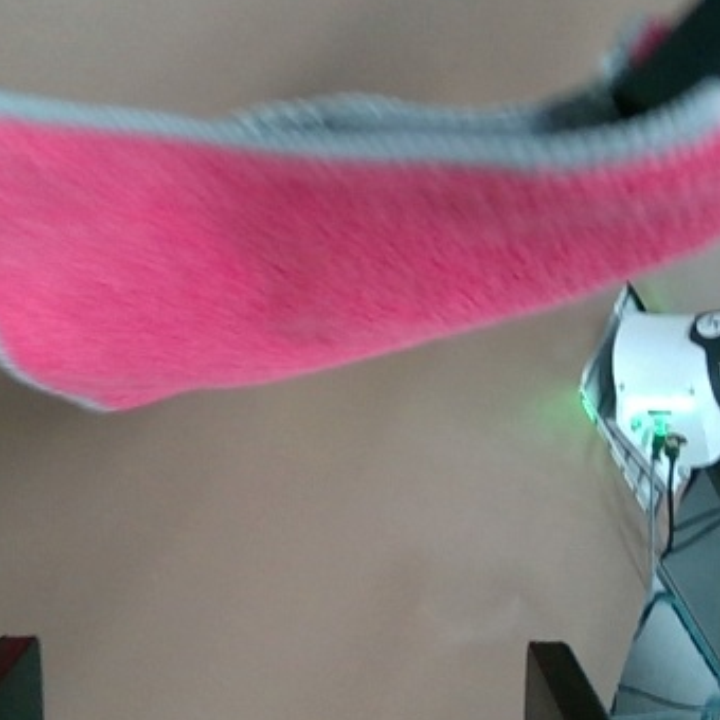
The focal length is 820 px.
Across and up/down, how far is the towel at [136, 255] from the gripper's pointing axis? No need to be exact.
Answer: Left by 0.05 meters, then up by 0.08 meters.
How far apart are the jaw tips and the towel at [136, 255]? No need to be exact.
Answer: 0.14 meters.
